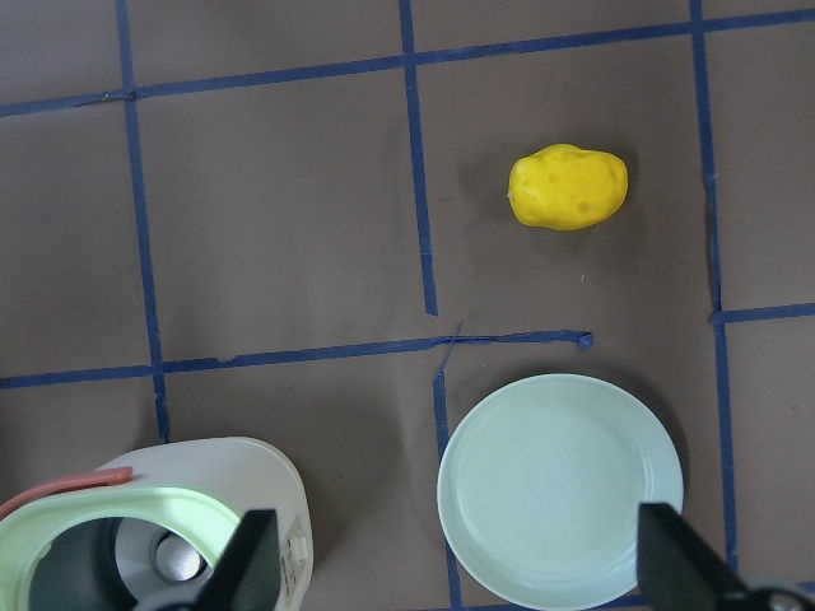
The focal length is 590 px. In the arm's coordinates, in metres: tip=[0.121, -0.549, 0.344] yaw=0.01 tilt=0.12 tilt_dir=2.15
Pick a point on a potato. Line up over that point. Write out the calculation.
Potato: pixel (567, 187)
Where the gripper would land: (451, 374)
Offset right in the image ≈ 0.087 m
Offset up in the image ≈ 0.144 m
Image right, in the arm's axes = (cos(yaw), sin(yaw)) = (cos(0.01), sin(0.01)) = (1.000, 0.010)
Image up, in the arm's axes = (-sin(yaw), cos(yaw)) = (-0.010, 1.000)
Move = offset right × image right + offset up × image up = 0.087 × (1.000, 0.010) + 0.144 × (-0.010, 1.000) = (0.086, 0.145) m
Goal = tip + move = (0.121, -0.549) + (0.086, 0.145) = (0.207, -0.404) m
Distance to move = √(0.086² + 0.145²) = 0.169 m
Lined up already (within 0.02 m)? 0.169 ≥ 0.02, so no
